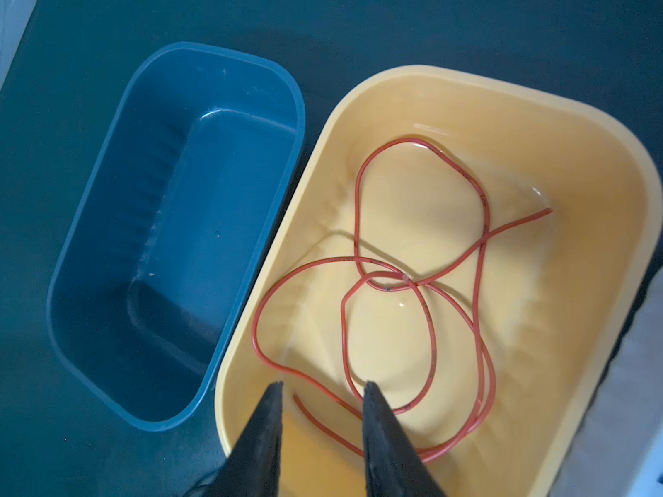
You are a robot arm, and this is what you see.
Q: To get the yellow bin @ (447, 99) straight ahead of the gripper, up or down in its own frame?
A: up
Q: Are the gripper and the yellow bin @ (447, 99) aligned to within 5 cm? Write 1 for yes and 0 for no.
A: 0
